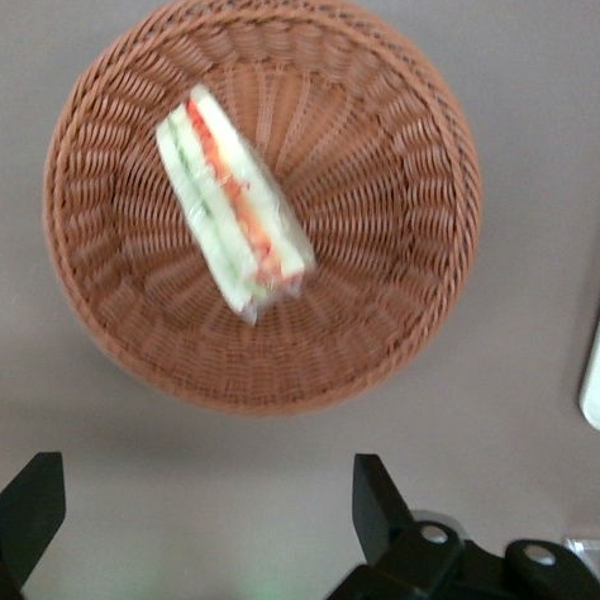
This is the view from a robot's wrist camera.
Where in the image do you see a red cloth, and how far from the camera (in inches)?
red cloth not found
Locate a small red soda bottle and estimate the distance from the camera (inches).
not visible
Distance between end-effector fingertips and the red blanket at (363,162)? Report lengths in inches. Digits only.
no red blanket in view
Point to the basket.
(398,309)
